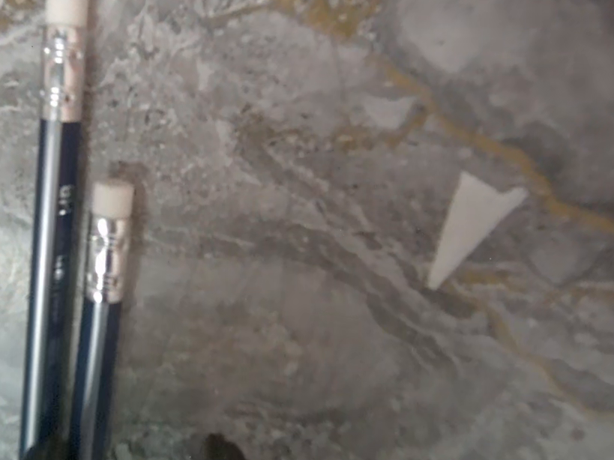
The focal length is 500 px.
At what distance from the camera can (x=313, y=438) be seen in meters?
0.101

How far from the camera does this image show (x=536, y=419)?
0.105m

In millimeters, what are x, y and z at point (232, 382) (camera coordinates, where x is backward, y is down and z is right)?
(-96, 26, -14)

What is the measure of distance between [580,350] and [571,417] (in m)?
0.011

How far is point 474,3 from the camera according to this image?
0.086m

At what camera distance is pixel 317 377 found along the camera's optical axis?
0.098 metres

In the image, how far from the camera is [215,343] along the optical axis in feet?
0.308

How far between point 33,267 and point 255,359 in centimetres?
4.3

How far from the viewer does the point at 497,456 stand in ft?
0.348

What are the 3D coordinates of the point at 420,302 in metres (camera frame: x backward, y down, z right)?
(-0.097, 0.011, 0.017)

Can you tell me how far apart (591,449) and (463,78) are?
0.063 metres

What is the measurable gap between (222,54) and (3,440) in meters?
0.084

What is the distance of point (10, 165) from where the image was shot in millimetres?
80

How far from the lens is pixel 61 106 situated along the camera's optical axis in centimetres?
7.7

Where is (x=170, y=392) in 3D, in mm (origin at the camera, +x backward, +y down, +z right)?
(-95, 29, -26)

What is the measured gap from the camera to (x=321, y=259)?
93mm

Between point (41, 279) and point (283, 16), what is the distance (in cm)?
5.9

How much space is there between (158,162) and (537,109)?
2.33 inches
